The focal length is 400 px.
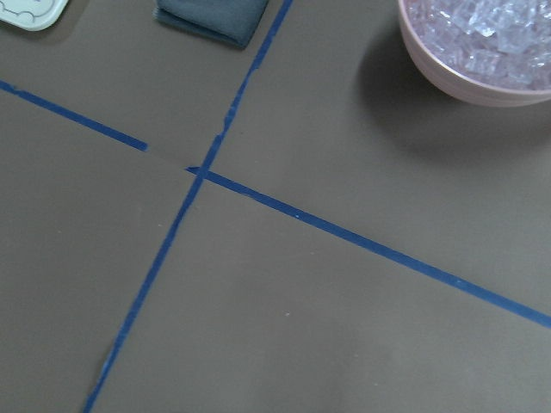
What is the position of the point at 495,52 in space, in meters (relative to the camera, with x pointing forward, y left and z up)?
(0.369, -0.203, 0.142)

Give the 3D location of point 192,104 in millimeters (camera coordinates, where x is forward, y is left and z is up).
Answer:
(444, 94, 112)

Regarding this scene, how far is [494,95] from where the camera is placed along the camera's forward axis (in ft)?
1.07

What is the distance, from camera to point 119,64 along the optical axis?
1.530 feet

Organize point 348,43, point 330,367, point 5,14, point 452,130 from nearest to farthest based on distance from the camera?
point 330,367
point 452,130
point 348,43
point 5,14

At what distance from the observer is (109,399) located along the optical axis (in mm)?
394

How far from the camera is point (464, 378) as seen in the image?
0.36 metres

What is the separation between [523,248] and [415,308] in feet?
0.38

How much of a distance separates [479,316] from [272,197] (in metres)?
0.23

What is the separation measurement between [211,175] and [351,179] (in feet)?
0.48

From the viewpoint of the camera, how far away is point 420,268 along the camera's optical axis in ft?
1.25

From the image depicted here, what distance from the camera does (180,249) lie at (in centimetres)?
41.5

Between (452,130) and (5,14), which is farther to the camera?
(5,14)

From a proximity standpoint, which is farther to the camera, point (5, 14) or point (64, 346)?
point (5, 14)

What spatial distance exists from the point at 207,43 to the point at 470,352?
0.42m

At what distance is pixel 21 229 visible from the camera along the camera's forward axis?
17.40 inches

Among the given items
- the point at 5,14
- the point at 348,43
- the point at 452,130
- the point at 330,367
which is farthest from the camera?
the point at 5,14

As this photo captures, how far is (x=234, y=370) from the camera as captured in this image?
384mm

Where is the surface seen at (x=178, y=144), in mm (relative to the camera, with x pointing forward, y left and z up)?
(437, 108, 67)

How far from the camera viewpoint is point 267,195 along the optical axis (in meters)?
0.41

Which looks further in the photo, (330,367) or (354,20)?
(354,20)

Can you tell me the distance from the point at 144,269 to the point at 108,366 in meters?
0.10

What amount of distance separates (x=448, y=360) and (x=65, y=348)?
37.7 cm
